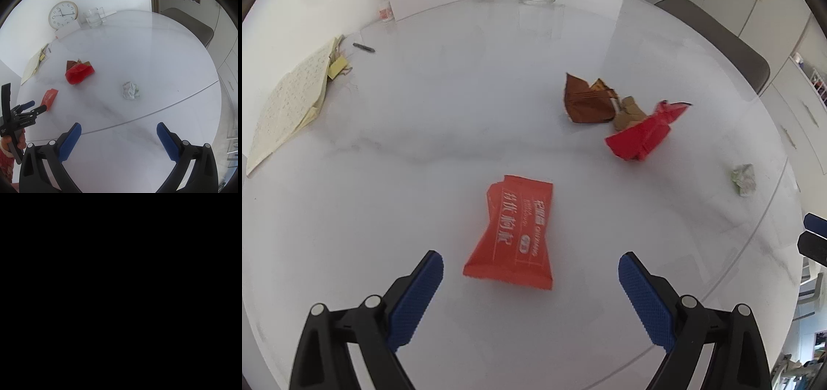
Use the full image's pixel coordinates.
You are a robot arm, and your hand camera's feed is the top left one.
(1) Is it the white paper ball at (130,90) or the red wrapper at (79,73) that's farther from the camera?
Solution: the red wrapper
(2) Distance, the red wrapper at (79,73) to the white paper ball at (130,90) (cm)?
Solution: approx. 15.1 cm
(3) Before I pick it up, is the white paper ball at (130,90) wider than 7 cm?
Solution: no
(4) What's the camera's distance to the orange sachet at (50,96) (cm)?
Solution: approx. 24.2 cm
